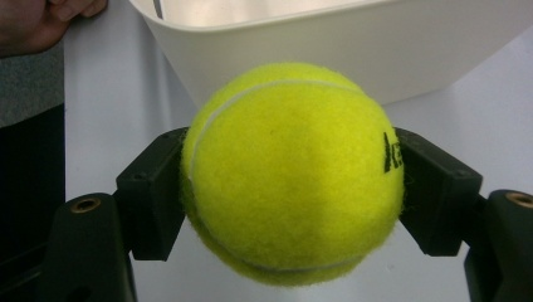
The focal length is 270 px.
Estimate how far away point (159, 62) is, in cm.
27.1
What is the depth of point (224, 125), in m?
0.077
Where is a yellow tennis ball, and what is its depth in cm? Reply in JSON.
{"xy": [293, 166], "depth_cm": 7.2}
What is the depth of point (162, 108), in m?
0.255
